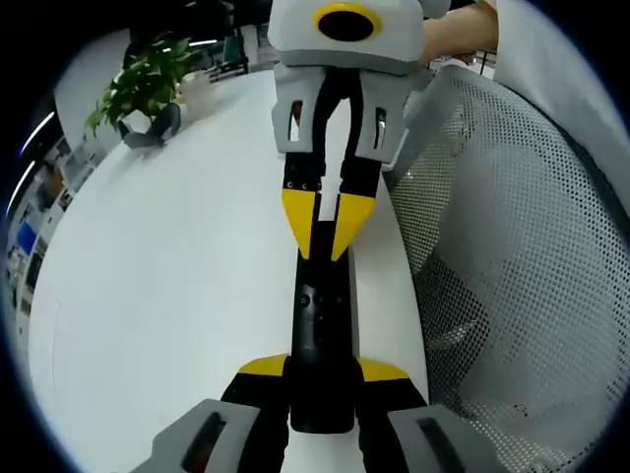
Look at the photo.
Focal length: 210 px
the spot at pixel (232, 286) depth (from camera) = 16 cm
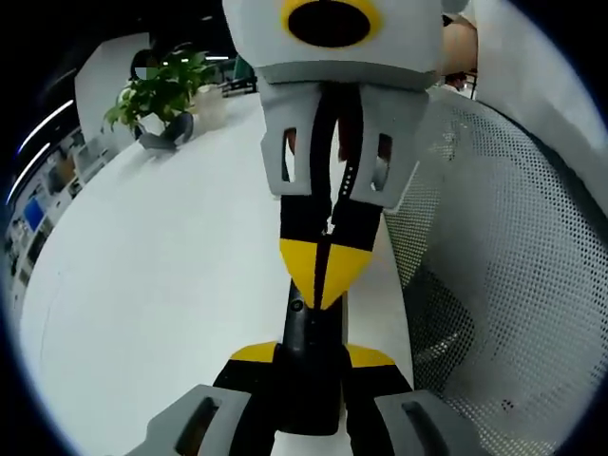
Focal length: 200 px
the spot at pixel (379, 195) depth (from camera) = 9 cm
